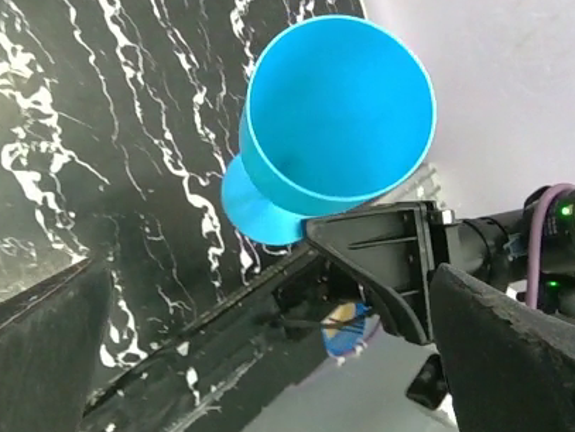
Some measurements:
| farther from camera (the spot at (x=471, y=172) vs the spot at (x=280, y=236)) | spot at (x=471, y=172) |
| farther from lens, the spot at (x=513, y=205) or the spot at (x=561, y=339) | spot at (x=513, y=205) |
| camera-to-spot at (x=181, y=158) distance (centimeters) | 53.8 |
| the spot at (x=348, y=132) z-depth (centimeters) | 29.4 |
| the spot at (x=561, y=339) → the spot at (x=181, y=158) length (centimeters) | 47.7 |
